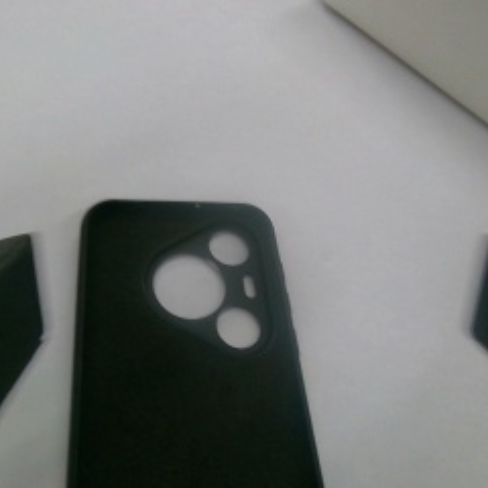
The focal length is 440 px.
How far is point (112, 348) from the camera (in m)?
0.16
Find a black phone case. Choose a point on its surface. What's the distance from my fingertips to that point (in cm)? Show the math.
Where the fingertips would meet: at (248, 252), depth ≈ 11.2 cm
Black phone case: at (190, 407), depth ≈ 15.0 cm
Ahead = object depth − fingertip depth = 15.0 − 11.2 = 3.8 cm
Right of the fingertips ≈ -1.7 cm
Down from the fingertips ≈ 5.4 cm
Total distance = √(ahead² + right² + down²) = √(3.8² + (-1.7)² + 5.4²) = 6.8 cm
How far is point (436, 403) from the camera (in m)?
0.17
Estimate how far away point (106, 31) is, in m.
0.26
